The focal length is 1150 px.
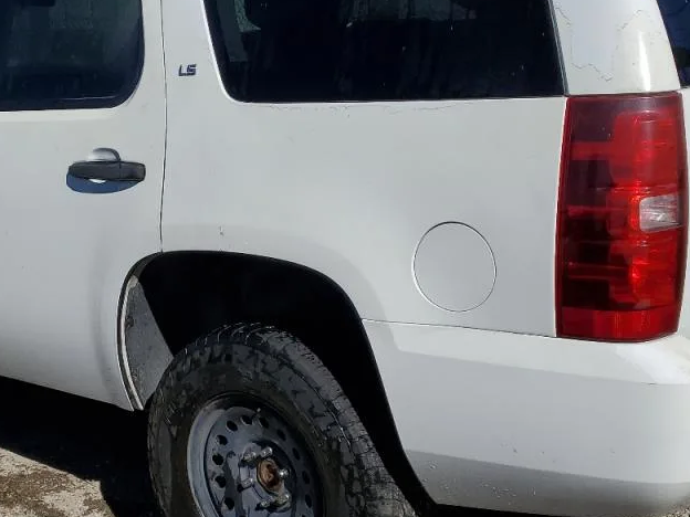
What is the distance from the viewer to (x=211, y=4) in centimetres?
308

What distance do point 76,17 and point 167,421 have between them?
1.26 metres

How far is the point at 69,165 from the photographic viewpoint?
3340 mm

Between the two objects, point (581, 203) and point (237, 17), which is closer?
point (581, 203)

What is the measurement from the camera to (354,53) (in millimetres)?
2791

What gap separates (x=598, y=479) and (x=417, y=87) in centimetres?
96

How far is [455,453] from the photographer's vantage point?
2.68 meters

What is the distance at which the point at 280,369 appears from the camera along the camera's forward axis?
9.66 feet

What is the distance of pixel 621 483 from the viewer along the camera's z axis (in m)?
2.51

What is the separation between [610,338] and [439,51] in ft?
2.48

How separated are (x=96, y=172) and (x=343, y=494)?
1154mm

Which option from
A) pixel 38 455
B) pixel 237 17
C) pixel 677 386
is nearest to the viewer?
pixel 677 386

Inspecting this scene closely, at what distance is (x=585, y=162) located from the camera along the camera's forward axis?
7.92ft

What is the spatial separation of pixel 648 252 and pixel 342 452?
92 centimetres

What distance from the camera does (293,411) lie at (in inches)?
115

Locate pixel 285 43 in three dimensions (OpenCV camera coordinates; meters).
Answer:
(-0.15, -0.55, 2.92)

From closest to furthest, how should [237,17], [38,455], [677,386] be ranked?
[677,386] < [237,17] < [38,455]

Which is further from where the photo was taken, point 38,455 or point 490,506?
point 38,455

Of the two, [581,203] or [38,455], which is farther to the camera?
[38,455]

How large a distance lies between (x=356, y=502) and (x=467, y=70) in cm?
109

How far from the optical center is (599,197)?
240cm

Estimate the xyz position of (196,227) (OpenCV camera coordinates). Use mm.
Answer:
(-396, -84, 3042)

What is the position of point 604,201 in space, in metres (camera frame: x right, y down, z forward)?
(0.53, -0.12, 2.40)
